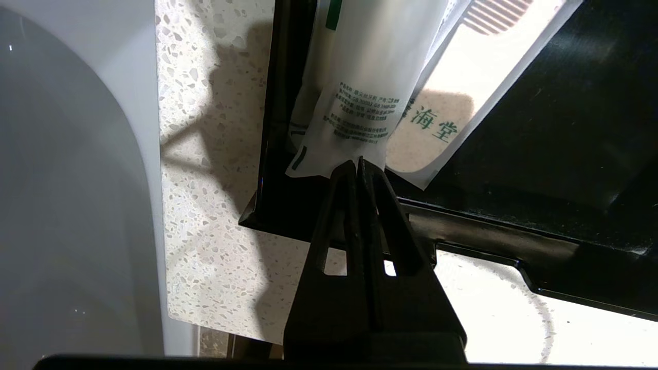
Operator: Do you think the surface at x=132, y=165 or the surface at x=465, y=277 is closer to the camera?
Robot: The surface at x=465, y=277.
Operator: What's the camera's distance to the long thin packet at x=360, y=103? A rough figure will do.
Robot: 128 millimeters.
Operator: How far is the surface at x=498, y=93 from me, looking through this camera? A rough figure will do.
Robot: 137 millimeters.
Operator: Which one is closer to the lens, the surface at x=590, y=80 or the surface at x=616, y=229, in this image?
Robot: The surface at x=590, y=80.
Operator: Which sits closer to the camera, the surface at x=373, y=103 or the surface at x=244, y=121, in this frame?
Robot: The surface at x=373, y=103.
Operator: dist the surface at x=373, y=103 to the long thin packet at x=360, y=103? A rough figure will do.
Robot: 5 millimeters.
